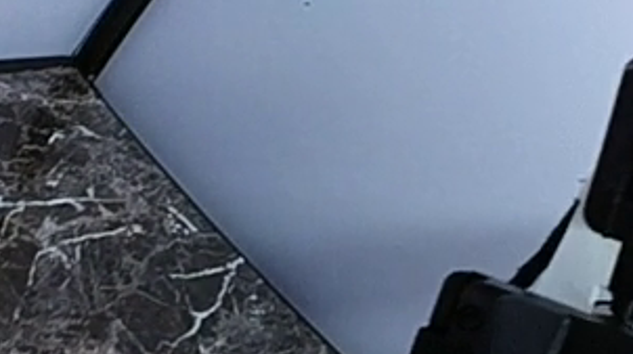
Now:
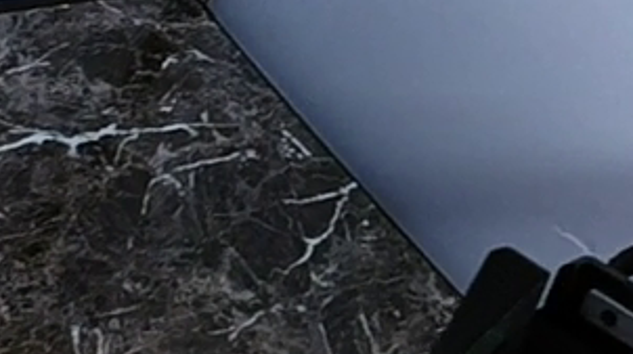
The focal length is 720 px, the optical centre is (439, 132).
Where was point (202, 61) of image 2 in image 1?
[88, 138]
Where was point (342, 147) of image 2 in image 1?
[228, 224]
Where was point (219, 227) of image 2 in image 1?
[105, 299]
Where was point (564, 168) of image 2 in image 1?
[450, 236]
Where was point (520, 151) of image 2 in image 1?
[406, 222]
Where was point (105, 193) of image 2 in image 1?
out of view
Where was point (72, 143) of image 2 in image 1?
out of view
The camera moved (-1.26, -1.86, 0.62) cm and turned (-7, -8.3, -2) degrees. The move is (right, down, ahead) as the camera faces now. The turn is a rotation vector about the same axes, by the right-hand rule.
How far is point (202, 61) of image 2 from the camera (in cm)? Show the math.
Match in image 1: (88, 138)
Lens distortion: too large to triangulate
Depth by eye ≈ 70.6 cm
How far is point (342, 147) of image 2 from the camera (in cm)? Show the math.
Match in image 1: (228, 224)
Lens distortion: too large to triangulate
Depth by eye ≈ 84.3 cm
